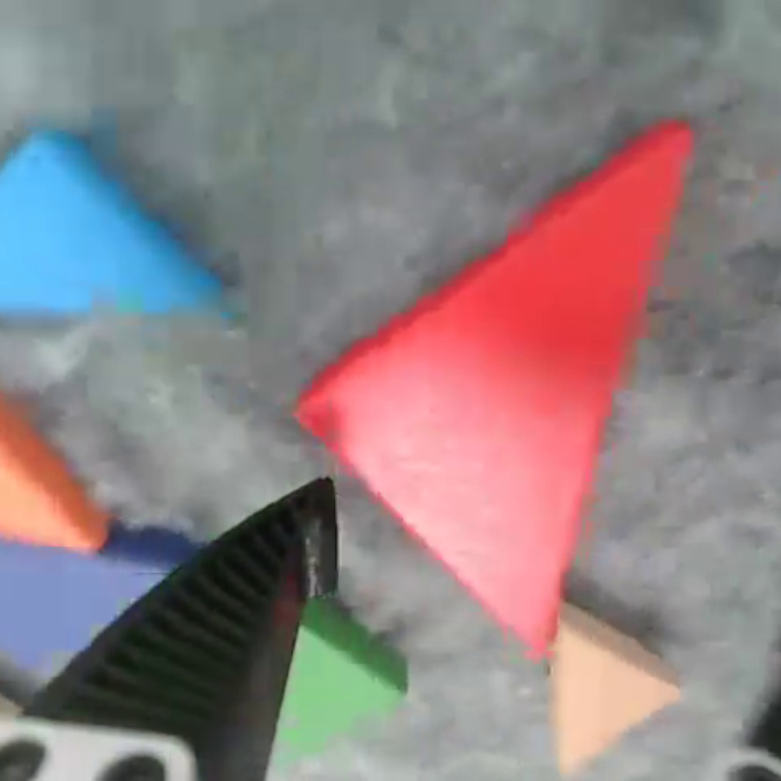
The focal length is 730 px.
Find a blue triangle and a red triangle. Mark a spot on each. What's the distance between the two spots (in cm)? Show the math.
Blue triangle: pixel (54, 239), depth ≈ 10.3 cm
Red triangle: pixel (469, 410), depth ≈ 11.6 cm
Offset across the image ≈ 6.4 cm
Depth offset = 11.6 − 10.3 = 1.3 cm
Straight-line distance = √(offset across the image² + depth offset²) = √(6.4² + 1.3²) = 6.5 cm
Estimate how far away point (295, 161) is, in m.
0.105
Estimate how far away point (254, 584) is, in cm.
10.1
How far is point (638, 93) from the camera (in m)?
0.101
